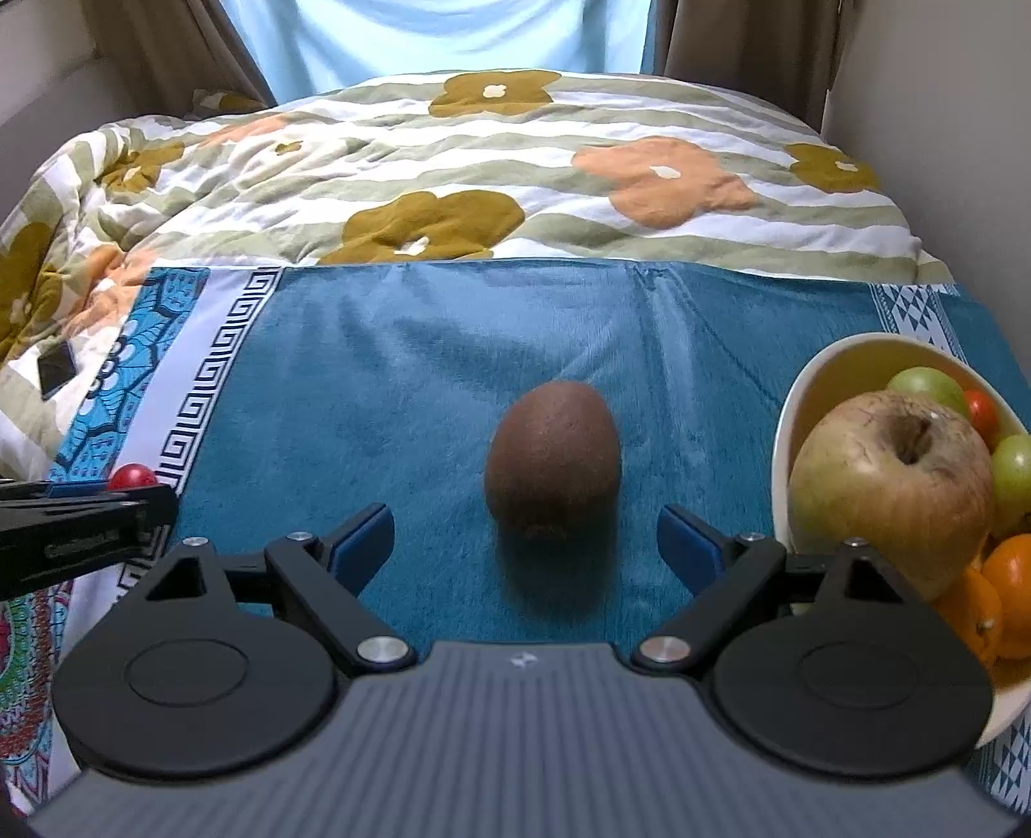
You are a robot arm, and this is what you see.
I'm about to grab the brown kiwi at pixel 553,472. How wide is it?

0.047 m.

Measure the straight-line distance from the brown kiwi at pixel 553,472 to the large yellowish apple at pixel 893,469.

0.106 m.

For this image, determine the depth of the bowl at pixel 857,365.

0.184 m.

